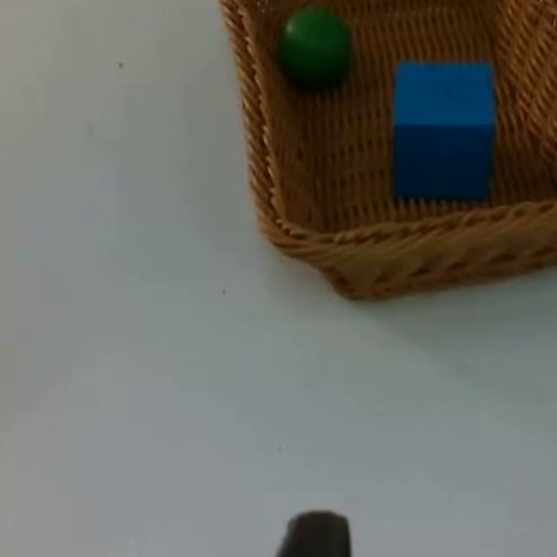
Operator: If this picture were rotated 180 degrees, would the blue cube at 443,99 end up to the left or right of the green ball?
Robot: left
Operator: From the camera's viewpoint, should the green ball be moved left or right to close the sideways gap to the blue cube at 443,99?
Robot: right
